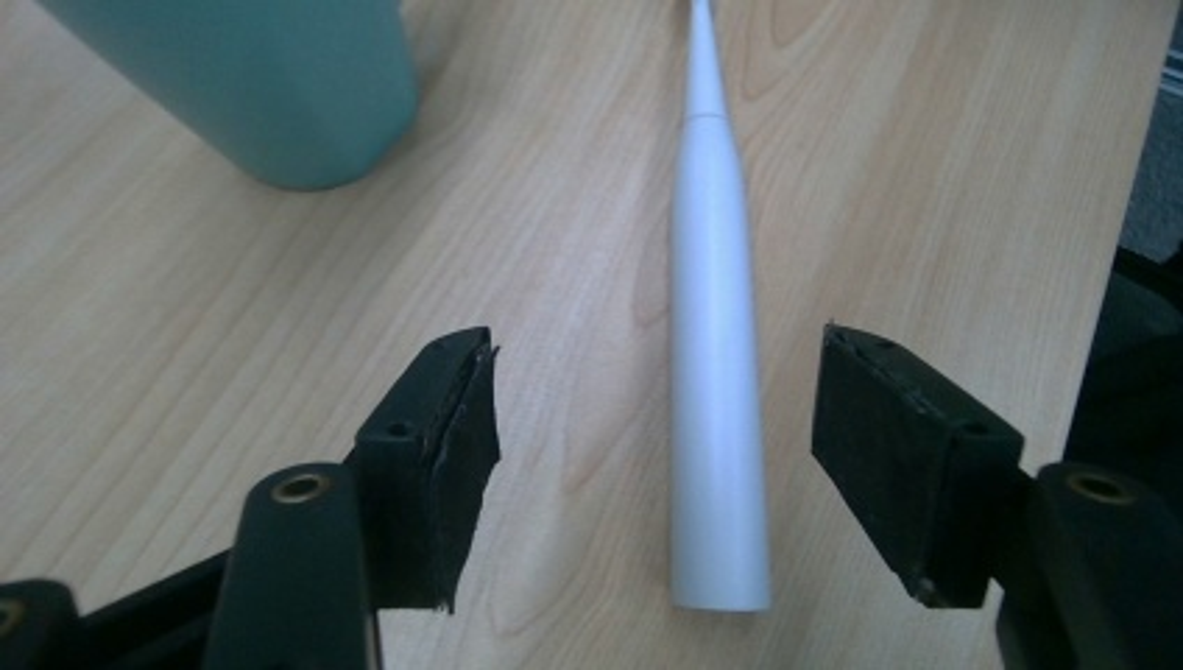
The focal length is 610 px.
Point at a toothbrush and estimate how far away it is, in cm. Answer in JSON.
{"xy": [715, 506], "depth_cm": 15.4}
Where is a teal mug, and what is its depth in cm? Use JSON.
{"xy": [280, 76], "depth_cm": 15.9}
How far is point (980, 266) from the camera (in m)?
0.198
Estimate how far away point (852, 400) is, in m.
0.091
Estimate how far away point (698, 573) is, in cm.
15.2
